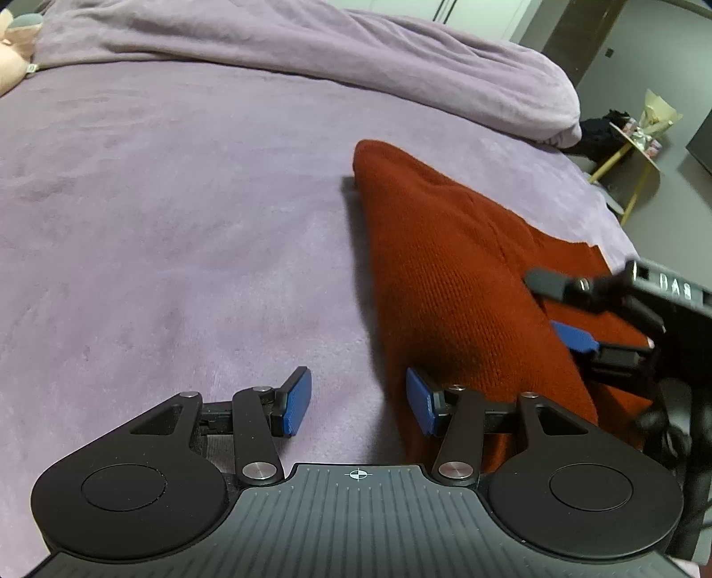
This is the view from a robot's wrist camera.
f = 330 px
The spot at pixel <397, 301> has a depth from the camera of 16.3 centimetres.
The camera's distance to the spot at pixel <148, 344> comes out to 15.0 centimetres.
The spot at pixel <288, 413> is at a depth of 10.0 centimetres.
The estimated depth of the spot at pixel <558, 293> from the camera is 16.0 centimetres.
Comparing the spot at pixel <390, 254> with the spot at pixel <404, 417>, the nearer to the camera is the spot at pixel <404, 417>.
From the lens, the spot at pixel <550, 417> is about 8.1 centimetres away.
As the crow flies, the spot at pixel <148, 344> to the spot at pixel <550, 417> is 18.0 centimetres.
